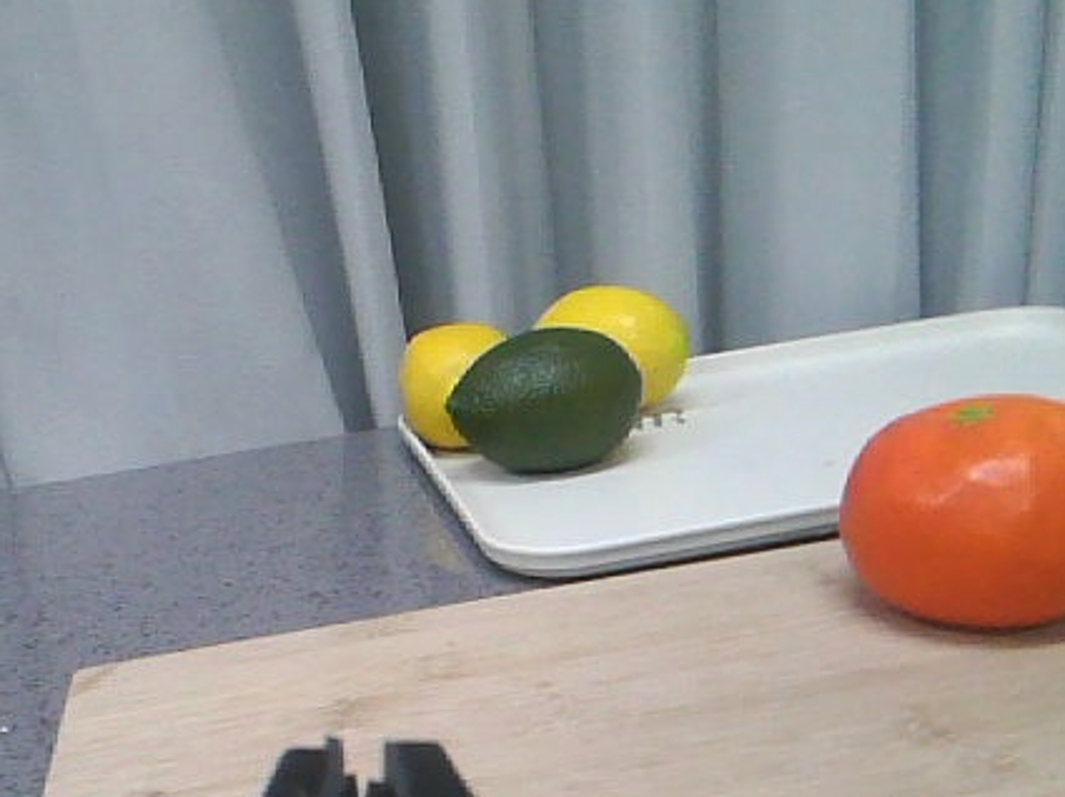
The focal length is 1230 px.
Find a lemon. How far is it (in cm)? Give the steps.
Location: (439, 354)
Endpoints: (421, 440), (461, 325)
Apparent size = sqrt((461 - 421)^2 + (440 - 325)^2) = 122 px
True size: about 6.0 cm
Distance = focal length * true size / apparent size = 1230 * 6.0 / 122 = 60.5 cm
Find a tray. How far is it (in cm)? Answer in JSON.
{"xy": [740, 462], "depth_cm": 53.8}
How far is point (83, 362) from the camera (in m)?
0.667
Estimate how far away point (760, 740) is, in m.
0.292
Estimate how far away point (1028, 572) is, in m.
0.309
